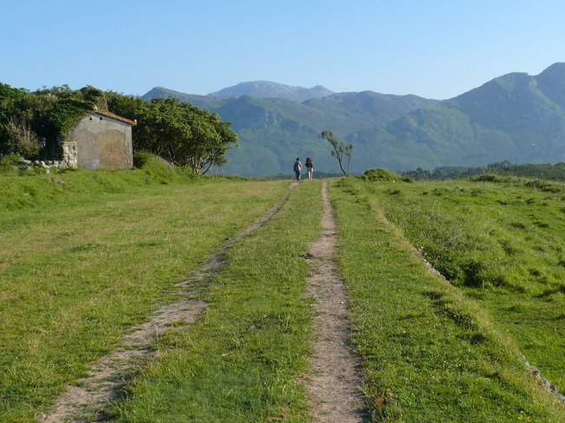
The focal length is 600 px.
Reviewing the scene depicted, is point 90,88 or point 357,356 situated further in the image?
point 90,88

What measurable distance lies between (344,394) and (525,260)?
50.0ft

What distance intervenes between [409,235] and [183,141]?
158 feet

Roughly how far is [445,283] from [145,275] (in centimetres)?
699

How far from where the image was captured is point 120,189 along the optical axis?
39288 millimetres

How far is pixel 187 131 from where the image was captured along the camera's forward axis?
2522 inches

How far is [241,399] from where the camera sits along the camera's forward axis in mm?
7280

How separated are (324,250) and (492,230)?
1076 cm

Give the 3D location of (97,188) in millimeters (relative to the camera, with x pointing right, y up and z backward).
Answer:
(-11262, 1430, -36873)

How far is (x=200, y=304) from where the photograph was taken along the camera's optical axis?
11.9 meters

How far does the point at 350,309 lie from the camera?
36.9ft

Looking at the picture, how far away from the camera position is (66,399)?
7.56 metres

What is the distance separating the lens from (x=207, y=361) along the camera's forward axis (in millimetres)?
8630

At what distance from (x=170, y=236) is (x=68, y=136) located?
101 ft

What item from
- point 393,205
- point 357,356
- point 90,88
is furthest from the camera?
point 90,88

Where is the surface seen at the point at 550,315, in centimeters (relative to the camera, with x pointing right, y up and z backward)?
(618, -240, -1368)

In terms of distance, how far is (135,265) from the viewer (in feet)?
50.9

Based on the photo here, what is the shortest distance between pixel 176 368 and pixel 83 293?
5252mm

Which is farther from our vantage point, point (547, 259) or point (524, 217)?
point (524, 217)

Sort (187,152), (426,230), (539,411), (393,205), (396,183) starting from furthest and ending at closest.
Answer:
(187,152), (396,183), (393,205), (426,230), (539,411)

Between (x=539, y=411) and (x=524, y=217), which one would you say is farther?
(x=524, y=217)

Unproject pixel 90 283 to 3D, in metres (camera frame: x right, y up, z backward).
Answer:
(-4.27, -1.59, -13.65)

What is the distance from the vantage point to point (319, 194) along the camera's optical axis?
35.2m
